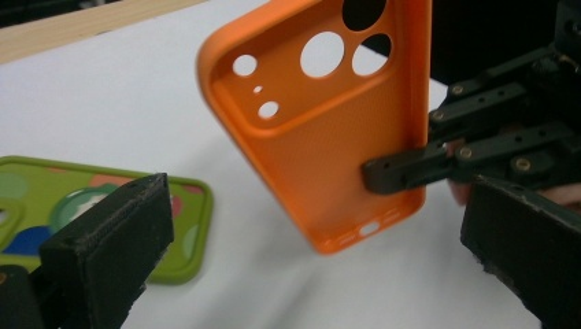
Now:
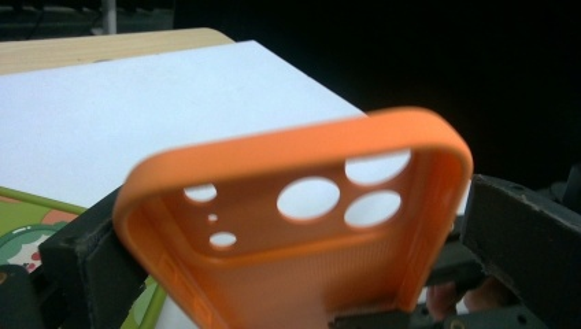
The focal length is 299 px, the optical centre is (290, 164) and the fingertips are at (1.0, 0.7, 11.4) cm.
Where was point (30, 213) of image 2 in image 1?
[78, 179]
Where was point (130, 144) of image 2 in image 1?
[147, 109]
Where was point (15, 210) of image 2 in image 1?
[64, 178]
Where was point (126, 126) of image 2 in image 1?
[140, 93]
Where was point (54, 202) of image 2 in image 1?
[95, 168]
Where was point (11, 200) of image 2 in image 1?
[59, 170]
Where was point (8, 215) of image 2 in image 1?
[59, 183]
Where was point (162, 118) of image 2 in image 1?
[171, 81]
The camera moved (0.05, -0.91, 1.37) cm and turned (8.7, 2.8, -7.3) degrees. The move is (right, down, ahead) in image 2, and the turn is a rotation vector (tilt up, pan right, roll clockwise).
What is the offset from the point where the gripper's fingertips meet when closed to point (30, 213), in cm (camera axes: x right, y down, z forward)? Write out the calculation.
In image 1: (78, 179)
Lens distortion: small
With the camera's turn undone = (78, 179) rotated by (-8.7, -2.8, 7.3) degrees = (49, 197)
Parallax in x = 49 - 30 = 19 px
Pixels from centre = 49 - 290 = -241 px
Depth = (focal length · move right - pixels from centre · move ahead) / parallax = (299 · 0.05 - (-241) · 1.37) / 19 = (14.95 - (-330.17)) / 19 = 345.12 / 19 = 18.2 cm
Right of the camera ≈ -16.0 cm
Down from the camera ≈ 3.0 cm
From the fingertips = (right, down, depth) - fingertips = (-16.0, 3.0, 18.2) - (1.0, 0.7, 11.4) = (-17.0, 2.3, 6.8) cm
Would the fingertips close on that exact spot? no
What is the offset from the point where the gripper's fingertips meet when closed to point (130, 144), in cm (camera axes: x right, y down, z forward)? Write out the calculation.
In image 1: (147, 109)
Lens distortion: small
With the camera's turn undone = (147, 109) rotated by (-8.7, -2.8, 7.3) degrees = (137, 136)
Parallax in y = 136 - 144 = -8 px, too small to triangulate
Depth ≈ 26.3 cm
Right of the camera = (x - centre x) · depth / focal length = (130 - 290) · 26.3 / 299 = -14.1 cm
Down from the camera = (y - centre y) · depth / focal length = (144 - 164) · 26.3 / 299 = -1.8 cm
From the fingertips = (right, down, depth) - fingertips = (-14.1, -1.8, 26.3) - (1.0, 0.7, 11.4) = (-15.1, -2.5, 14.9) cm
Would the fingertips close on that exact spot? no
